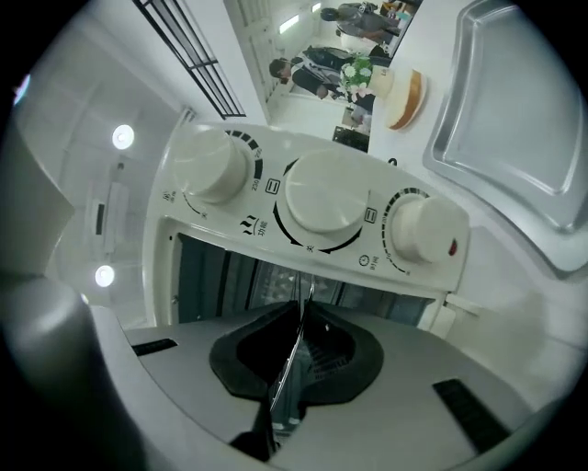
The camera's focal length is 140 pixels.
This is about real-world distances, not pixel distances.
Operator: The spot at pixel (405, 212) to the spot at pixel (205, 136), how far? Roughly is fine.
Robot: Close to 12 cm.
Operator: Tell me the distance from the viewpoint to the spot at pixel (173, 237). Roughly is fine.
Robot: 8 cm.
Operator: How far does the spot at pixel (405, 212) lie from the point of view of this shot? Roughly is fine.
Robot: Around 7 cm.
